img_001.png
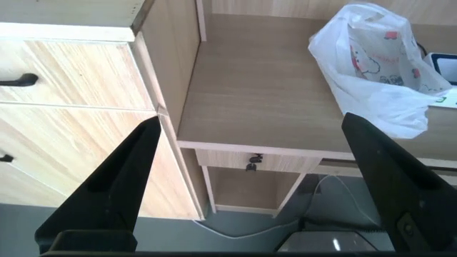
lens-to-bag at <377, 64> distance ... 23.2in
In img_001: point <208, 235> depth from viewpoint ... 39.8in
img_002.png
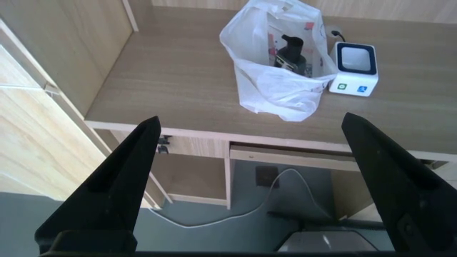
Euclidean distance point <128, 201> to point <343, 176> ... 42.4in
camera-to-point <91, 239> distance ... 2.6in
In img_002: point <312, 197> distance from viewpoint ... 42.7in
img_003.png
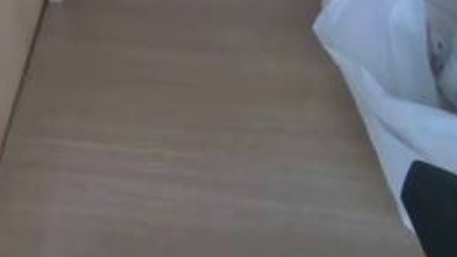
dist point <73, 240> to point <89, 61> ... 8.0in
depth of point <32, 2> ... 22.7in
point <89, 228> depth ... 17.9in
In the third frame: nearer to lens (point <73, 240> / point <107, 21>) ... point <73, 240>
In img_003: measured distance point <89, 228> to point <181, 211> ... 3.0in
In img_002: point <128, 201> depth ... 3.7in
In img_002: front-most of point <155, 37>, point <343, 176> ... point <155, 37>
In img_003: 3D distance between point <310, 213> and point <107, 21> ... 11.4in
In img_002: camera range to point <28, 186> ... 36.2in
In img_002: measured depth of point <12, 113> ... 18.9in
